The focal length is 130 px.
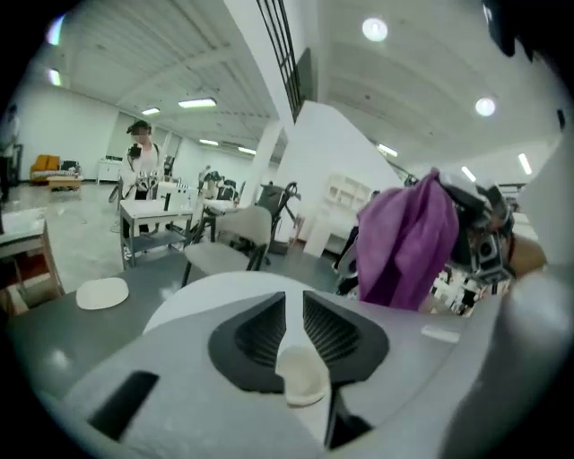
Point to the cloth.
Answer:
(407, 235)

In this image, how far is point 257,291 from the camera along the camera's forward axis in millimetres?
379

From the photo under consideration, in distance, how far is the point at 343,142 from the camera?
293.4 centimetres

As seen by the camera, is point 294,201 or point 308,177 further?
point 308,177

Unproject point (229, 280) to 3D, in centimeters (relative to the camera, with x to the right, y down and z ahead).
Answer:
(-19.1, 16.3, 37.7)

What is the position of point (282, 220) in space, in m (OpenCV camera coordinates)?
(-0.146, -0.100, 2.216)

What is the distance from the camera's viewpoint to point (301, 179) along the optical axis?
326.4 cm

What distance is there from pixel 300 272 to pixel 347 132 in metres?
3.45

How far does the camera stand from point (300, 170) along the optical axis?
3244 mm

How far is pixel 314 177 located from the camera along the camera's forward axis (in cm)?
319.7

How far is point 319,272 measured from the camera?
7.170 feet

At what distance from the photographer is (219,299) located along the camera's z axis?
29.8cm

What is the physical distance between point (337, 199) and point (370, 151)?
152.9 cm

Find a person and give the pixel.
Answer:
[140,161]

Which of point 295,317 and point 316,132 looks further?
point 316,132

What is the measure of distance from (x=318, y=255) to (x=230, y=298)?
276.5 cm

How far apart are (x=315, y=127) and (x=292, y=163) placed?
1.14m

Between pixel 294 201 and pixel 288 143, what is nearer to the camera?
pixel 294 201

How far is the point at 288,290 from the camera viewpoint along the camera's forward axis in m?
0.43
